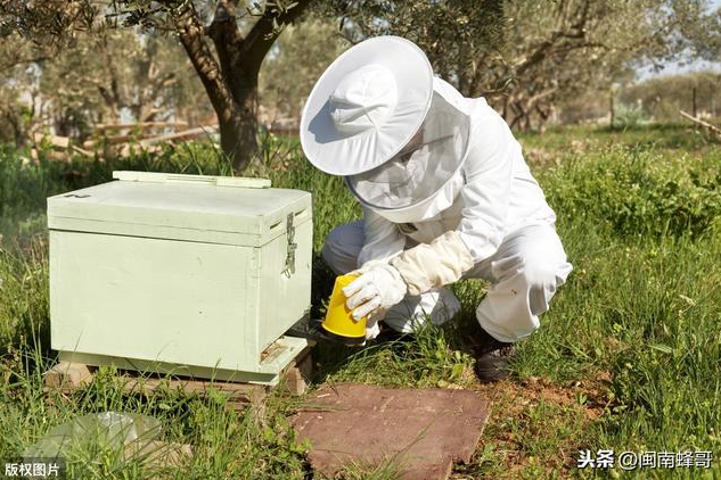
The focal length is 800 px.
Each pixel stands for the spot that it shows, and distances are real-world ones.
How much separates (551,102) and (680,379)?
19.1 m

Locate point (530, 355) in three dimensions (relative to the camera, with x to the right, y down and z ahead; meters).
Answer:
(0.62, 0.42, 2.92)

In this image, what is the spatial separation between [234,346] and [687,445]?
1288mm

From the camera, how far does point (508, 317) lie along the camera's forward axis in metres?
2.80

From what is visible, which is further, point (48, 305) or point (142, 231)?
point (48, 305)

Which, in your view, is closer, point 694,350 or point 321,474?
point 321,474

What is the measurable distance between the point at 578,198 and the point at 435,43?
120 centimetres

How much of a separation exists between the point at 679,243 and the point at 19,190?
4.35 m

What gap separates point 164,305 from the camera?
2.31 metres

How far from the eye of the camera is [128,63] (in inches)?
790

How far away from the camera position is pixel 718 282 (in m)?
3.41

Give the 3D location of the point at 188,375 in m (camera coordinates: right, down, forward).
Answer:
(-0.53, 0.42, 2.45)

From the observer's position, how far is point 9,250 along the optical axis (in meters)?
3.86

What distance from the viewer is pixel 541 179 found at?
515 cm

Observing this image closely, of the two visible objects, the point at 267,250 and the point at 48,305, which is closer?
the point at 267,250

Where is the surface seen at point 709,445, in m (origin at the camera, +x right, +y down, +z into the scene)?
(0.95, 0.56, 2.19)

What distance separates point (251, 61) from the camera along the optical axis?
186 inches

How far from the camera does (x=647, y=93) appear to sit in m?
33.7

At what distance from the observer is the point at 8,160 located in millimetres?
6816

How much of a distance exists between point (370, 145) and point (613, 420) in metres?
1.13

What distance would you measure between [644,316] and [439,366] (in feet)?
2.80
